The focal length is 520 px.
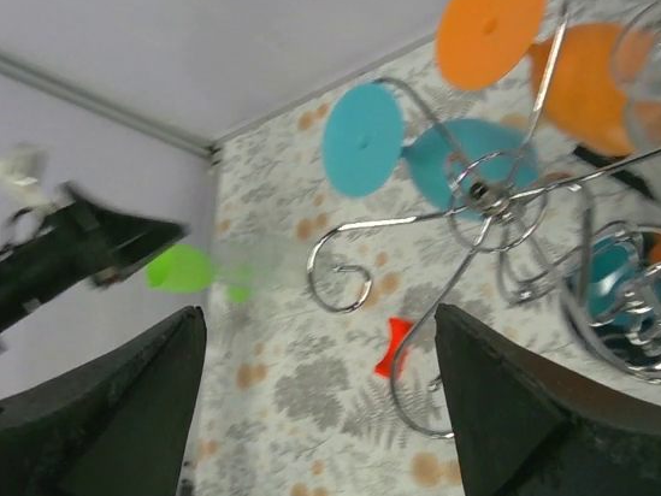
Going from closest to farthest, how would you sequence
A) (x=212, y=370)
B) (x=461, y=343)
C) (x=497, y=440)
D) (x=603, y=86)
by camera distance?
(x=497, y=440)
(x=461, y=343)
(x=603, y=86)
(x=212, y=370)

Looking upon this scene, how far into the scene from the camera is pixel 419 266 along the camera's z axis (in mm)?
690

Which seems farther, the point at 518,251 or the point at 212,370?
the point at 212,370

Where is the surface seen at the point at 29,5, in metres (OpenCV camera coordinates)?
(-0.435, -0.351, 0.739)

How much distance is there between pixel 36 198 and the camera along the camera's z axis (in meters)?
0.48

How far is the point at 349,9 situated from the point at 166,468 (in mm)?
739

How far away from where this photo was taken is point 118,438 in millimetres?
85

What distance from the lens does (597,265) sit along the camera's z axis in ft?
1.73

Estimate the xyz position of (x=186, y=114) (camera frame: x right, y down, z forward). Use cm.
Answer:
(-28.4, -26.2, 101.9)

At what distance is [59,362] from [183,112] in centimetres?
51.2

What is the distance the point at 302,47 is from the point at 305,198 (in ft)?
0.78

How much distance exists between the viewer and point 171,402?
0.370ft

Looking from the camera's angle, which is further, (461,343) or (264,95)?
(264,95)

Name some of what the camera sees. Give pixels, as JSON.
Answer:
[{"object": "teal-footed glass", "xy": [363, 137]}, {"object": "orange-footed glass", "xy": [490, 23]}]

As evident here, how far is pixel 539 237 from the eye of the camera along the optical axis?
591mm

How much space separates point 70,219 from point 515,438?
0.46 meters

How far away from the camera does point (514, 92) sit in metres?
0.66

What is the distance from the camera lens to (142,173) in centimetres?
103.1
